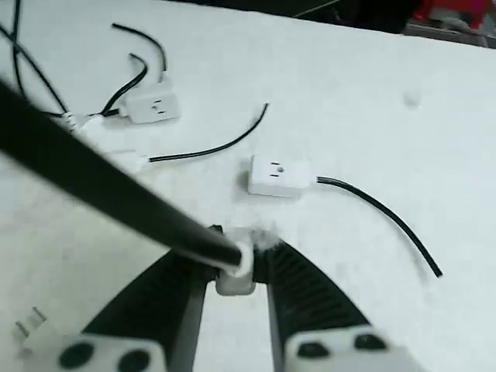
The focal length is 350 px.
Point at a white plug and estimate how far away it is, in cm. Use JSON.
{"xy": [274, 176], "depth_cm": 28.3}
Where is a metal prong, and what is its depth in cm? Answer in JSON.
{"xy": [40, 314], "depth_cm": 23.8}
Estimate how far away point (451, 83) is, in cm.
38.5
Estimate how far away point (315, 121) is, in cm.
34.5
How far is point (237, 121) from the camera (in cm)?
34.0
